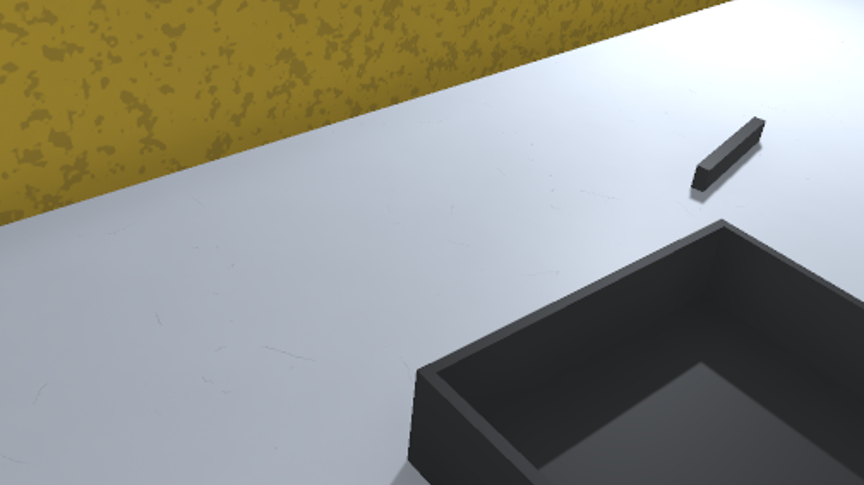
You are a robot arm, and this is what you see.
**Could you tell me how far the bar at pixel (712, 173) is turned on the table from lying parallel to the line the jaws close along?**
55 degrees

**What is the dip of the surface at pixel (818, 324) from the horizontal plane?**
90 degrees

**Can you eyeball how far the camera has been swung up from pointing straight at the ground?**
55 degrees

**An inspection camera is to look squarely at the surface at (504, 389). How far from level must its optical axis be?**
0 degrees

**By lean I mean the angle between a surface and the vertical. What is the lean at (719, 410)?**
90 degrees

